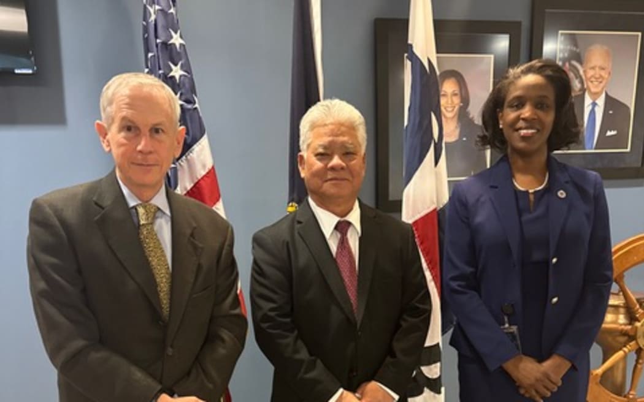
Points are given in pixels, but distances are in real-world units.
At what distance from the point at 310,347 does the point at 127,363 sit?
50 centimetres

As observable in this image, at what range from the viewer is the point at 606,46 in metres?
2.37

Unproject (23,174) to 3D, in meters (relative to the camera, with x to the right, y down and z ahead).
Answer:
(-1.21, -0.11, 1.97)

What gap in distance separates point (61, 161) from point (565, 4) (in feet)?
7.81

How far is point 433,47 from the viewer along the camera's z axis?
1.85 metres

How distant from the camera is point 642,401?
2.20m

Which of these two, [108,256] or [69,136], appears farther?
[69,136]

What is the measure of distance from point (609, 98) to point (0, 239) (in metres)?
2.85

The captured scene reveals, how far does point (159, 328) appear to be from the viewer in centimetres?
121

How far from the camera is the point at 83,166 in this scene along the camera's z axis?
202 cm

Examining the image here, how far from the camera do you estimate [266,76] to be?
7.00 feet

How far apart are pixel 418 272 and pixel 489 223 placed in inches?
10.7

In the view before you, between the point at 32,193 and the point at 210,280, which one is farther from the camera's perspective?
the point at 32,193

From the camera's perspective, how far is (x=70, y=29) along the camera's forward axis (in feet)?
6.39

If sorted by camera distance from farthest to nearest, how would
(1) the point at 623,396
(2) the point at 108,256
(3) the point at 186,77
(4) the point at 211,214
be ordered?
(1) the point at 623,396
(3) the point at 186,77
(4) the point at 211,214
(2) the point at 108,256

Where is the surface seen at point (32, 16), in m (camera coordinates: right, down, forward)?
(-1.14, -0.73, 1.91)

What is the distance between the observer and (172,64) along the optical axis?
1761 mm

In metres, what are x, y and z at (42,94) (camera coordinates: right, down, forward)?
(-1.12, -0.43, 1.95)

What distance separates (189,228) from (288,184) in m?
0.85

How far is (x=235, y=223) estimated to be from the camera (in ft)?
7.19

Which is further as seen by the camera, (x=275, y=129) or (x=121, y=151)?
(x=275, y=129)

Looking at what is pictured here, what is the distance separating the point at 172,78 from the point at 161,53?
96mm

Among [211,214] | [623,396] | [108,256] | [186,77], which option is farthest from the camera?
[623,396]
